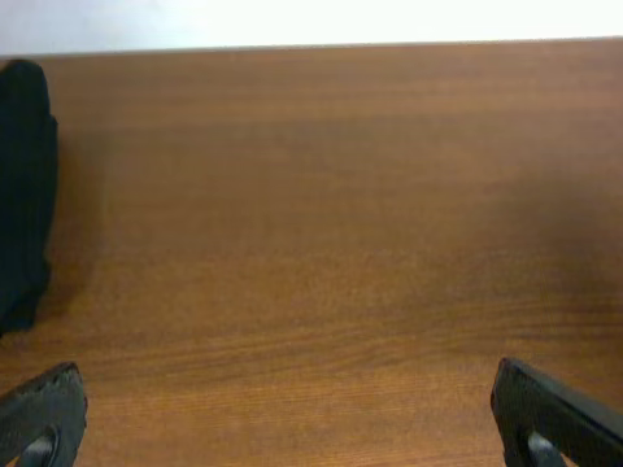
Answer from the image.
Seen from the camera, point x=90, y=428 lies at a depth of 26.1 centimetres.
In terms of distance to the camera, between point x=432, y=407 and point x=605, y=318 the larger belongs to point x=605, y=318.
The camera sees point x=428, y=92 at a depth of 49.9 centimetres.
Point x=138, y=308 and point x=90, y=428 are 8.7 centimetres apart.
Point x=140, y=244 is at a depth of 34.9 centimetres.
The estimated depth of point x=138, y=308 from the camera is 31.5 centimetres.
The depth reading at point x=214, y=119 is 45.0 centimetres.
